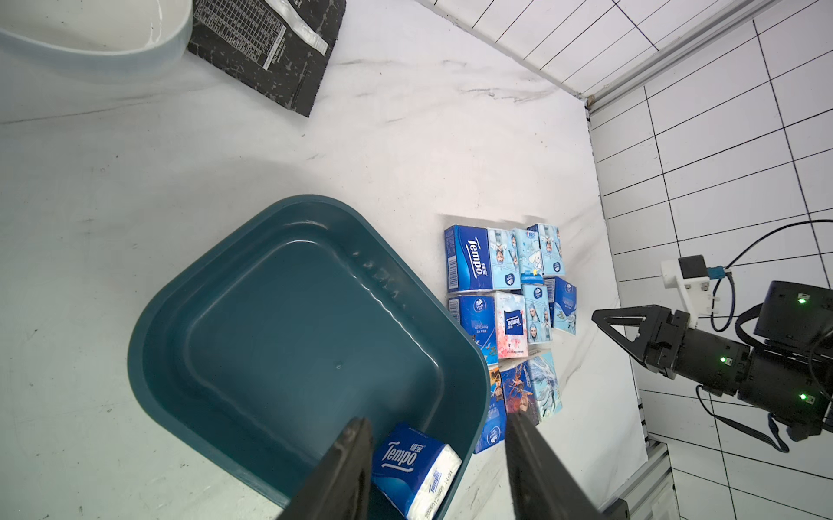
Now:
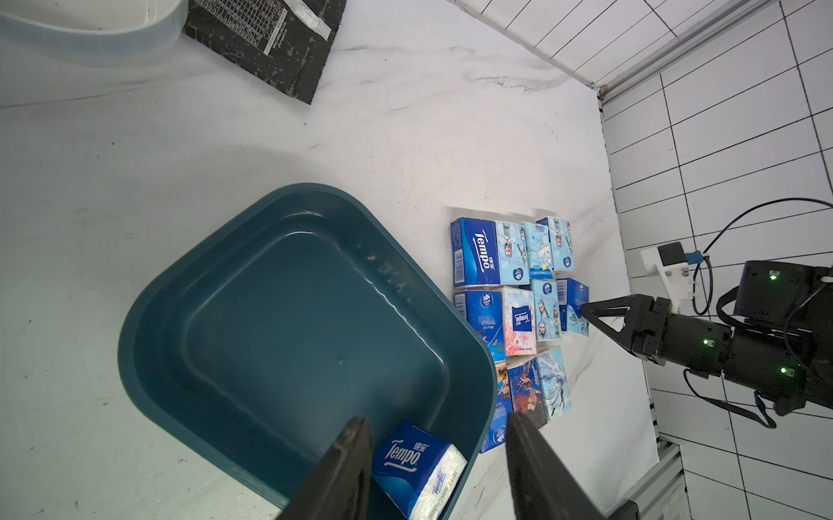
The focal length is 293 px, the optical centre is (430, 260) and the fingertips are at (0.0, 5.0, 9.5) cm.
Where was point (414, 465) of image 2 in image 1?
[411, 465]
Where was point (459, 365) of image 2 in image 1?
[453, 370]
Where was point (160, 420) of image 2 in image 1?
[168, 425]
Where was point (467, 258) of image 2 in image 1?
[461, 265]
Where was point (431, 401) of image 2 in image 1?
[426, 404]
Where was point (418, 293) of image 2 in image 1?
[413, 299]
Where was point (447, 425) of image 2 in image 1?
[442, 427]
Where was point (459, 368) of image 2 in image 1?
[454, 372]
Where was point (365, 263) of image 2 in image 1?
[362, 270]
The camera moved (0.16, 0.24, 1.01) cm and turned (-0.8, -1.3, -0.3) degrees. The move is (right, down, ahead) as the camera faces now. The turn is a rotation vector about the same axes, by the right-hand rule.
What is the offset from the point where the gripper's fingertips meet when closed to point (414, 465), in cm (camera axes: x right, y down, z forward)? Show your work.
Match in image 1: (411, 465)
Lens distortion: small
Without the rotation = (411, 465) rotated by (0.8, 1.3, 0.3) degrees = (417, 459)
Shift in y = 459 - 465 = -6 px, too small to triangulate
Depth by eye: about 21.7 cm
Right of the camera: about -1.2 cm
Down from the camera: about 14.2 cm
From the fingertips = (right, down, depth) - fingertips = (-1.2, 14.2, 21.7) - (0.0, 5.0, 9.5) = (-1.2, 9.2, 12.2) cm
Between the fingers? no
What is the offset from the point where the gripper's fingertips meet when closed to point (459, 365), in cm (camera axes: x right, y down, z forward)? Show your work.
Match in image 1: (453, 370)
Lens distortion: small
Without the rotation = (453, 370) rotated by (0.8, 1.3, 0.3) degrees = (459, 366)
Shift in y = 366 - 365 = 1 px, too small to triangulate
Depth by eye: about 28.9 cm
Right of the camera: about 2.8 cm
Down from the camera: about 9.7 cm
From the fingertips = (right, down, depth) - fingertips = (2.8, 9.7, 28.9) - (0.0, 5.0, 9.5) = (2.8, 4.7, 19.4) cm
Between the fingers? no
